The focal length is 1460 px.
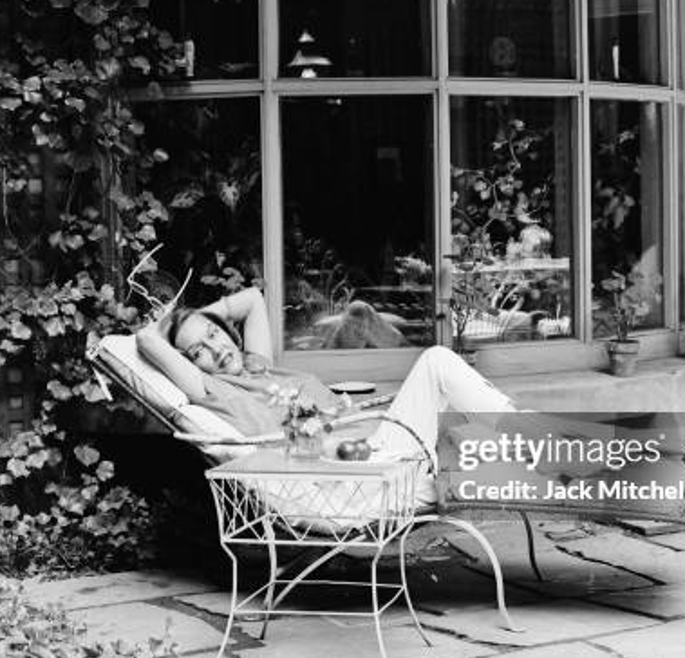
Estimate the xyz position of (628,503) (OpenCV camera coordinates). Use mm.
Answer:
(913, 557, 4680)

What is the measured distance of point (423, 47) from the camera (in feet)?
19.0

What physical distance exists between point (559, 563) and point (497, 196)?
1.50 m

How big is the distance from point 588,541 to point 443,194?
58.6 inches

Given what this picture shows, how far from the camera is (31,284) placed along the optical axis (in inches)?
216

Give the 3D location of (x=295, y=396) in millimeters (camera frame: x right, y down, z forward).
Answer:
(-148, 213, 4597)

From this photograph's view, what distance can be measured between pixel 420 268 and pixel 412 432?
1606mm

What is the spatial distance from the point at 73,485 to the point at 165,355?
83 cm

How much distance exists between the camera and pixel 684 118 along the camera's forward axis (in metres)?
6.73

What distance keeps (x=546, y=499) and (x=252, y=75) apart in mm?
2122

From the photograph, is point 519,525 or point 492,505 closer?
point 492,505

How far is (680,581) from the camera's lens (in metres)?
5.15

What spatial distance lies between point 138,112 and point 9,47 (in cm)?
61

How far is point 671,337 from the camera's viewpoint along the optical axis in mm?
6418

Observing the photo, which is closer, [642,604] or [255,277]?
[642,604]

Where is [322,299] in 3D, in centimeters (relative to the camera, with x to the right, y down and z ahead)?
(-8, -12, 579)

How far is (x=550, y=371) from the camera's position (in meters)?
5.94

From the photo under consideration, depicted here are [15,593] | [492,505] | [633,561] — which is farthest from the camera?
[633,561]

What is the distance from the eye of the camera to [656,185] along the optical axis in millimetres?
6423

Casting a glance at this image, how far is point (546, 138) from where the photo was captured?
236 inches

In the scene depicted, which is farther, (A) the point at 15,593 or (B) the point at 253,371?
(B) the point at 253,371

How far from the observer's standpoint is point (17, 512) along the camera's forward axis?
5321mm

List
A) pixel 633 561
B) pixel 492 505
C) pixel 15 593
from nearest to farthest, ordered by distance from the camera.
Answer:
pixel 15 593, pixel 492 505, pixel 633 561
